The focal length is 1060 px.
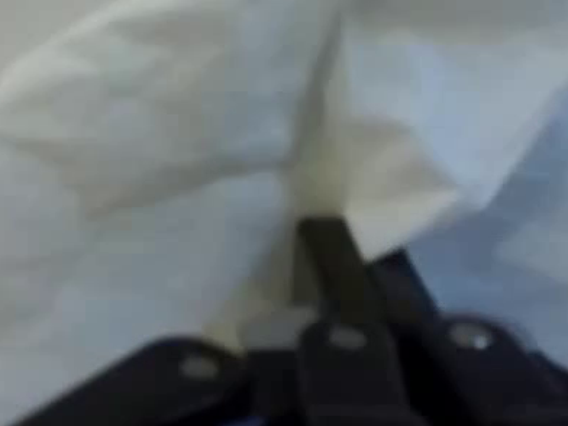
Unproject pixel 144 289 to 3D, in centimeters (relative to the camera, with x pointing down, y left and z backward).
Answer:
(1.3, 2.4, -17.7)

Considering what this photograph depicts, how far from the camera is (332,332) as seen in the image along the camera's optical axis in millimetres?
130

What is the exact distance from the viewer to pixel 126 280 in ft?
0.579

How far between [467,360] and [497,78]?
57mm

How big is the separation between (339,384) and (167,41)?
6.6cm

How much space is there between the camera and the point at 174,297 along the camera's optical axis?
0.178 m

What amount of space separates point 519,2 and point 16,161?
0.082 meters

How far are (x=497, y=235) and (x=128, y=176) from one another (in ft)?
0.200

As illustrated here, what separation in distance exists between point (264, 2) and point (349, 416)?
0.249ft

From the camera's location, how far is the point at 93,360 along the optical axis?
0.177m

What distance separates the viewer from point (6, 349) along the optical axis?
175 millimetres

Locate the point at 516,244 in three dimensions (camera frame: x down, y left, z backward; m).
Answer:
(0.005, -0.037, -0.180)

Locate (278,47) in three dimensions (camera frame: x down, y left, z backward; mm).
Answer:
(-26, 1, -164)

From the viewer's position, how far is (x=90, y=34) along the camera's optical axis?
0.530 feet

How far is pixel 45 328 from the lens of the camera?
0.576 feet

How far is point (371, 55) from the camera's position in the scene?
0.166 metres

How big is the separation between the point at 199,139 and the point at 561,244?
0.062m

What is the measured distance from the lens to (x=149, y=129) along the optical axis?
0.166 m
